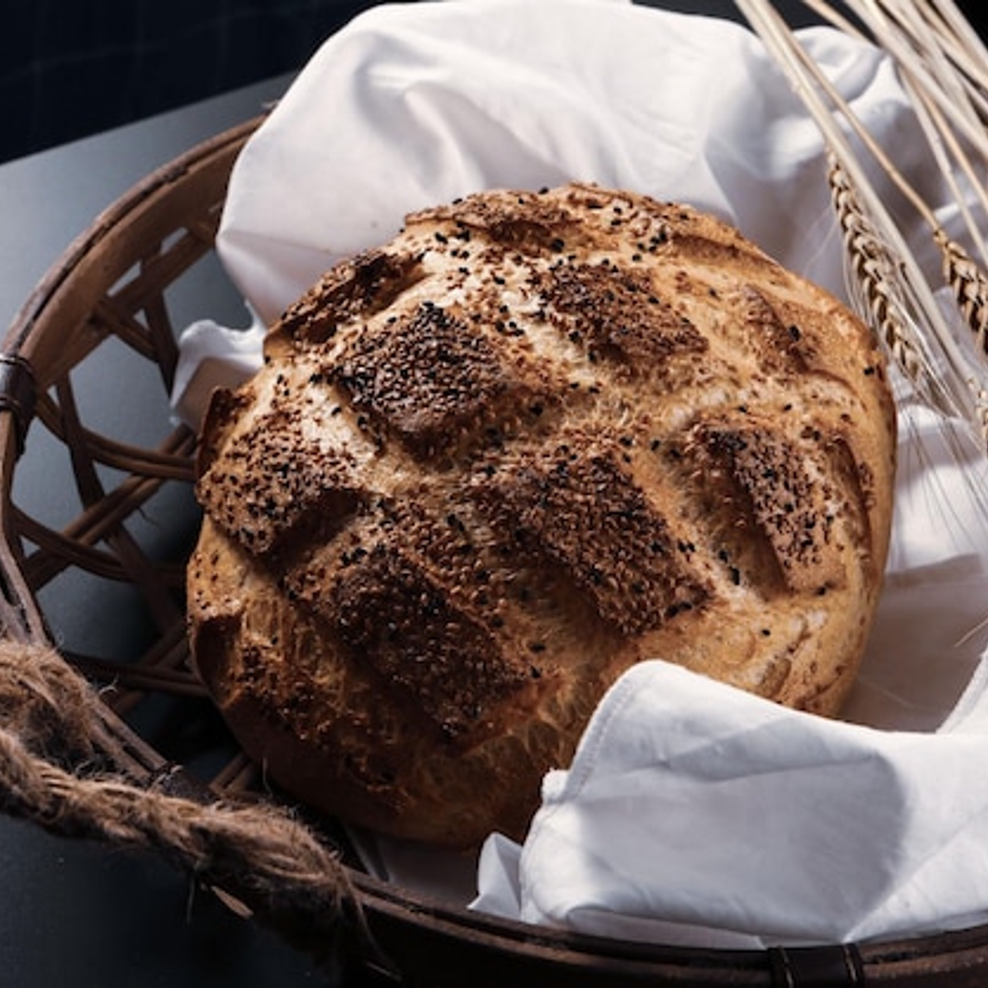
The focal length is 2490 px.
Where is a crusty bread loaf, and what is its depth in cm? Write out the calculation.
Location: (531, 498)
Edges: (200, 664), (868, 332)
Size in pixels = sqrt((868 - 200)**2 + (664 - 332)**2) = 746 px
Real size ~ 21.3 cm
Depth = focal length * real size / size in pixels = 2490 * 21.3 / 746 = 71.1 cm
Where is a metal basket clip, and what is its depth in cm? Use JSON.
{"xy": [5, 392], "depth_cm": 76.1}
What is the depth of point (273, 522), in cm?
71.4
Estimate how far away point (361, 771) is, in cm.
70.2
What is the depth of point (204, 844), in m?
0.61
